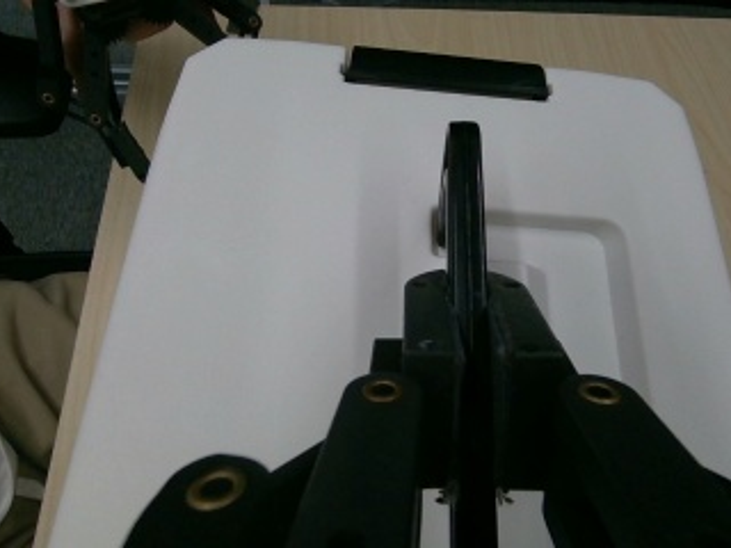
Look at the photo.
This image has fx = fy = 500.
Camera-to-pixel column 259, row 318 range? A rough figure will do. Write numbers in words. Twelve centimetres
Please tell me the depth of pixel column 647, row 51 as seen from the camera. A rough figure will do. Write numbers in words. Forty-five centimetres
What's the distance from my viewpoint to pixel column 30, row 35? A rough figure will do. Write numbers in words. One hundred twenty-seven centimetres
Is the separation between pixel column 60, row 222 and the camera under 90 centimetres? Nope
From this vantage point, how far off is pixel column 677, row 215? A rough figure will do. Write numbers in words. Fourteen centimetres
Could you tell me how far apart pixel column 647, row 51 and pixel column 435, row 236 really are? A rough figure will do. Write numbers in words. Forty-five centimetres
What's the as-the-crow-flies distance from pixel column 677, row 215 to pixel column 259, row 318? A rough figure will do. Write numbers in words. Twelve centimetres
